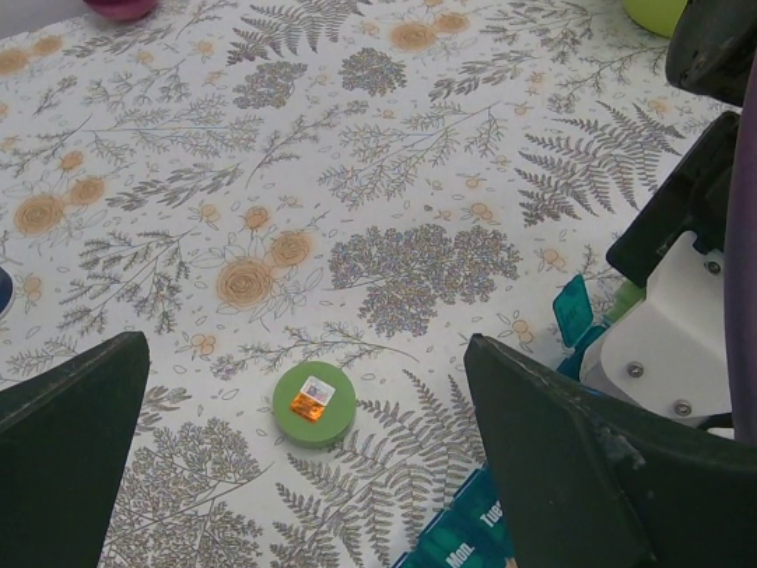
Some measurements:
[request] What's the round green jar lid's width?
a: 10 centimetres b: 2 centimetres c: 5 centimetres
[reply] c: 5 centimetres
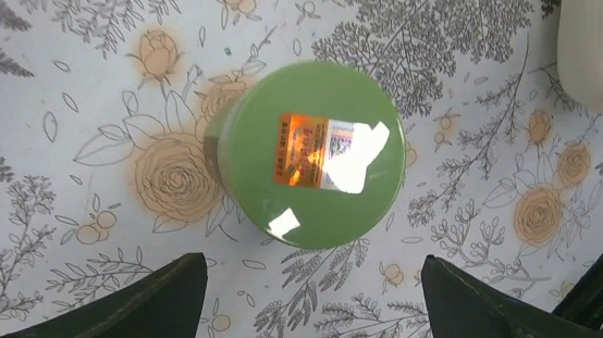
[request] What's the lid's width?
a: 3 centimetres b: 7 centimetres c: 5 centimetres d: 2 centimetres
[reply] c: 5 centimetres
